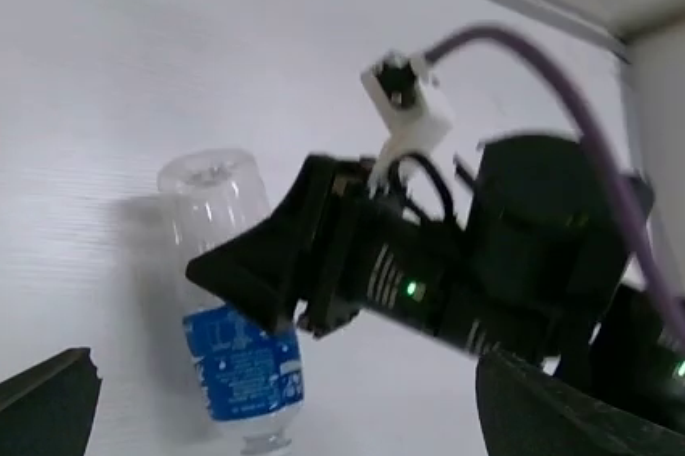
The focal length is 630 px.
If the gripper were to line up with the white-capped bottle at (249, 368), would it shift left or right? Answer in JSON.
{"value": "left"}
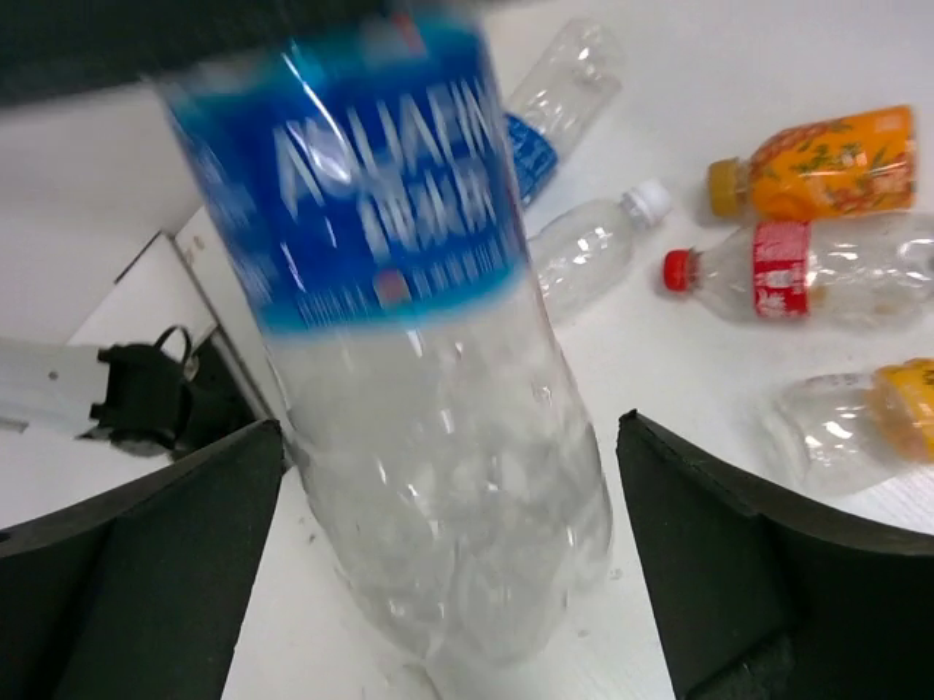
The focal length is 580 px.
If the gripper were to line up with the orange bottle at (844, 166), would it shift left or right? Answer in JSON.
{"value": "right"}
